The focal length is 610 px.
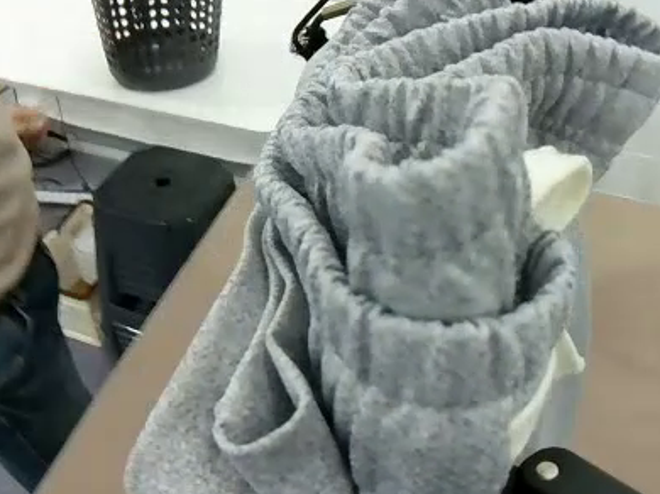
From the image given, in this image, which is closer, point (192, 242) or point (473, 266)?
point (473, 266)

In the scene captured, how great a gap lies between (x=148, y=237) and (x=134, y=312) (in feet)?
0.762

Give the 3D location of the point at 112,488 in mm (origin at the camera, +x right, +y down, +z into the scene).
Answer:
(-172, 195, 443)

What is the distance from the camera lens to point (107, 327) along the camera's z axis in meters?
1.375

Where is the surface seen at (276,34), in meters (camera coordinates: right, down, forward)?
(-0.102, -0.400, 1.106)

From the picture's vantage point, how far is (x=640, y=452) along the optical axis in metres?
0.491

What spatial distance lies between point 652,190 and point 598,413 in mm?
1383

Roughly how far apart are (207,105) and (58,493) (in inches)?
24.50

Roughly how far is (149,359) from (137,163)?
2.699ft

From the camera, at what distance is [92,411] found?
1.617 feet

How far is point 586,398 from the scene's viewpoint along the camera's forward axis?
0.538 metres

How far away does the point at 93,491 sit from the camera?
437 mm

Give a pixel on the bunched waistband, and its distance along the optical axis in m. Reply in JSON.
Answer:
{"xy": [445, 217], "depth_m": 0.081}

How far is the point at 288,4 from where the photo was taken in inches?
48.82

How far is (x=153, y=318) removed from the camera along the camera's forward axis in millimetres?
581

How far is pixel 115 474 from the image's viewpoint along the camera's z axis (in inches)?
17.79
